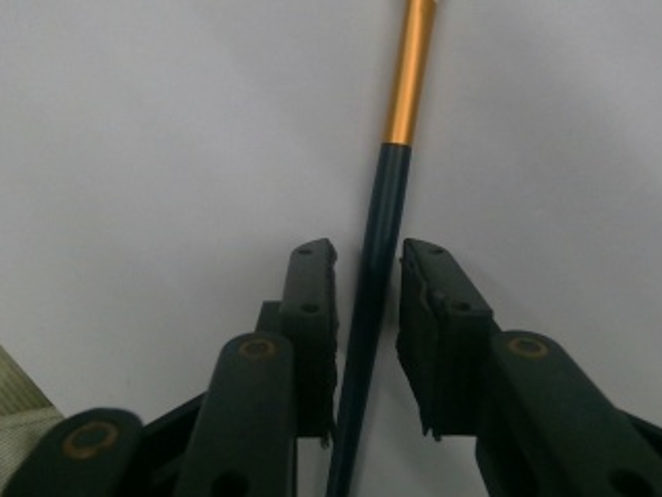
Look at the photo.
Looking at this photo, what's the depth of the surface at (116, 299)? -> 4.5 in
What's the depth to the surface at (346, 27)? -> 4.3 in
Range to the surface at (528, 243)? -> 4.4 in
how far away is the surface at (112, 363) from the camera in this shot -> 4.6 in
